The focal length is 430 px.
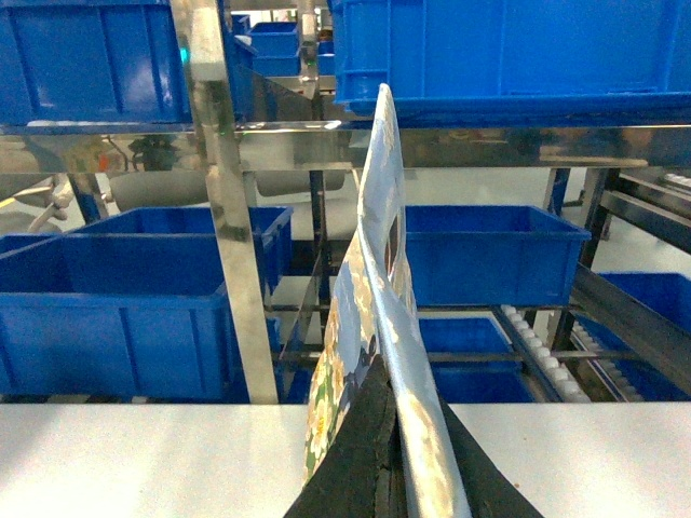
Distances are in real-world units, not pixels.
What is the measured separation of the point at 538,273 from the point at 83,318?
2.788 feet

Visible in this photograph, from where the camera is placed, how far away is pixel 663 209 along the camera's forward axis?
914 mm

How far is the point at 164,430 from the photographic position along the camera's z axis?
526 millimetres

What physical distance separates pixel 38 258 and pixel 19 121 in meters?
0.30

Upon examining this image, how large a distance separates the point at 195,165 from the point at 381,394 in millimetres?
380

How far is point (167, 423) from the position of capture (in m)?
0.53

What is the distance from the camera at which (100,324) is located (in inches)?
23.46

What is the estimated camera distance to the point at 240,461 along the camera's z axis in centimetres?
48.9

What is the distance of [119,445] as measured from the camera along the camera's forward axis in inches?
20.14

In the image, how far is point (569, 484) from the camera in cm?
45.7

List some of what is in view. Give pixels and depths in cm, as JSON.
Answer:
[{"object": "table", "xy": [130, 452], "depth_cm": 50.3}]

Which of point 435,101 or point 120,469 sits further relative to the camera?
point 120,469

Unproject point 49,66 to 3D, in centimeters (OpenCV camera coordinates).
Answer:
(-44.7, -29.8, 63.1)

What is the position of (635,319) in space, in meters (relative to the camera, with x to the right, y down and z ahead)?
(0.557, 0.103, 0.843)

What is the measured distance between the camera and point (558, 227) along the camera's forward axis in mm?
1001

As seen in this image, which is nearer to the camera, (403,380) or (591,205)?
(403,380)

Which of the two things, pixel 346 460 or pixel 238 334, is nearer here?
pixel 346 460

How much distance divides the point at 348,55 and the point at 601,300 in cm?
84.8
